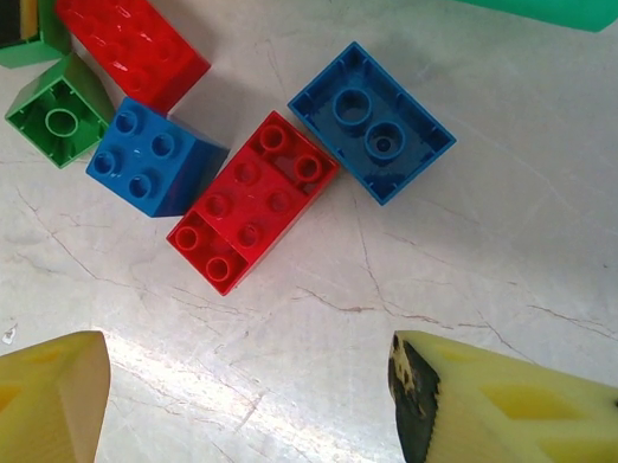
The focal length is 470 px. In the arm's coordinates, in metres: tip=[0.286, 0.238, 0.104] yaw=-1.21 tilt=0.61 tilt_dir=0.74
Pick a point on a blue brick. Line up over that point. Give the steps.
Blue brick: at (366, 119)
Where the gripper would land: (305, 292)
Gap right in the picture ≈ 0.025 m
Gap up in the picture ≈ 0.062 m
Picture right, in the arm's axes = (cos(yaw), sin(yaw)) = (cos(-1.21), sin(-1.21)) = (0.353, -0.936)
Picture up, in the arm's axes = (-sin(yaw), cos(yaw)) = (0.936, 0.353)
Move = gap right × picture right + gap up × picture up = 0.025 × (0.353, -0.936) + 0.062 × (0.936, 0.353) = (0.067, -0.002) m
New position = tip + move = (0.286, 0.238) + (0.067, -0.002) = (0.353, 0.236) m
Distance to move = √(0.067² + (-0.002)²) = 0.067 m
Lined up already (within 0.02 m)? 0.067 ≥ 0.02, so no
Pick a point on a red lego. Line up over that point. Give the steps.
Red lego: at (278, 172)
Where the gripper would land: (305, 292)
Gap right in the picture ≈ -0.006 m
Gap up in the picture ≈ 0.045 m
Picture right, in the arm's axes = (cos(yaw), sin(yaw)) = (cos(-1.21), sin(-1.21)) = (0.353, -0.936)
Picture up, in the arm's axes = (-sin(yaw), cos(yaw)) = (0.936, 0.353)
Move = gap right × picture right + gap up × picture up = -0.006 × (0.353, -0.936) + 0.045 × (0.936, 0.353) = (0.040, 0.022) m
New position = tip + move = (0.286, 0.238) + (0.040, 0.022) = (0.326, 0.260) m
Distance to move = √(0.040² + 0.022²) = 0.046 m
Lined up already (within 0.02 m)? 0.046 ≥ 0.02, so no
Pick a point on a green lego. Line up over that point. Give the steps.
Green lego: at (63, 110)
Where the gripper would land: (305, 292)
Gap right in the picture ≈ -0.094 m
Gap up in the picture ≈ 0.074 m
Picture right, in the arm's axes = (cos(yaw), sin(yaw)) = (cos(-1.21), sin(-1.21)) = (0.353, -0.936)
Picture up, in the arm's axes = (-sin(yaw), cos(yaw)) = (0.936, 0.353)
Move = gap right × picture right + gap up × picture up = -0.094 × (0.353, -0.936) + 0.074 × (0.936, 0.353) = (0.036, 0.114) m
New position = tip + move = (0.286, 0.238) + (0.036, 0.114) = (0.322, 0.352) m
Distance to move = √(0.036² + 0.114²) = 0.120 m
Lined up already (within 0.02 m)? 0.120 ≥ 0.02, so no
